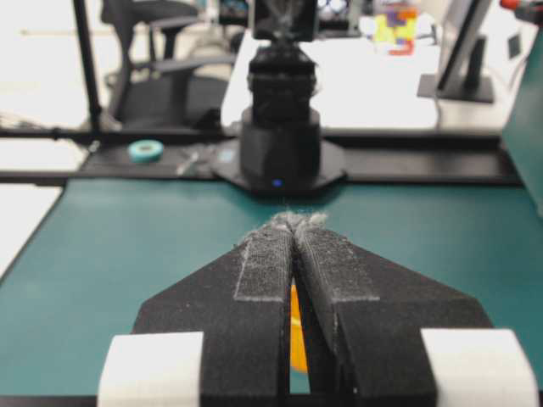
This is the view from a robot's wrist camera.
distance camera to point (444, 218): 642 mm
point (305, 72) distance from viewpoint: 591 mm
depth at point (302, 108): 619 mm
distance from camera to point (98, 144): 799 mm
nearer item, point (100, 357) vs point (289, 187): point (100, 357)
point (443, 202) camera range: 676 mm
